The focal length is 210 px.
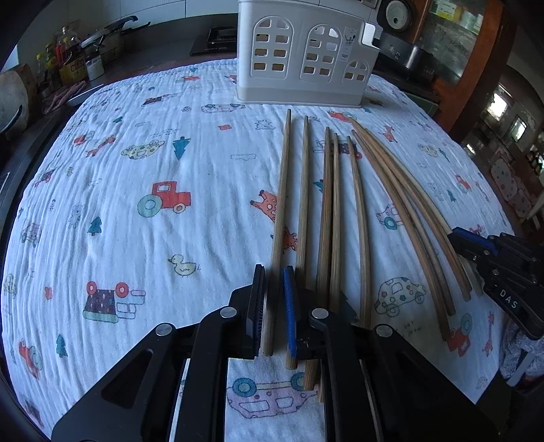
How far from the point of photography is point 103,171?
0.517ft

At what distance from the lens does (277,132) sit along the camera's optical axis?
0.677ft

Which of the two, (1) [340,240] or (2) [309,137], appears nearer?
(1) [340,240]

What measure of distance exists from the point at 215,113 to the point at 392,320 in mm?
269

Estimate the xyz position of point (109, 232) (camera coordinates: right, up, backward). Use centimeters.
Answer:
(-12.9, -0.9, -12.6)

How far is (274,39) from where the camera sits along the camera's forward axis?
0.564 ft

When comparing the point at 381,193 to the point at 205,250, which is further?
the point at 381,193

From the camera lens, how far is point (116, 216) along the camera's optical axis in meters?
0.134

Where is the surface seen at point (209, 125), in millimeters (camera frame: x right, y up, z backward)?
(-70, 102, -204)

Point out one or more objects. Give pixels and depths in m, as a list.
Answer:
- white utensil holder (302, 54): 0.191 m
- patterned cloth (153, 153): 0.175 m

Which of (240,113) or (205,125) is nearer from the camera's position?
(205,125)

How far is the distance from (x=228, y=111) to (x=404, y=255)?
241 millimetres

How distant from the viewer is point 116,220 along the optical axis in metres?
0.132

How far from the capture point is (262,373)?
0.095 meters

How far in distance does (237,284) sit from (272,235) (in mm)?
42

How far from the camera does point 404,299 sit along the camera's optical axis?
0.405 feet

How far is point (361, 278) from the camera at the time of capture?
12.9 centimetres

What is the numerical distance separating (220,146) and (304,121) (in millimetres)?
101
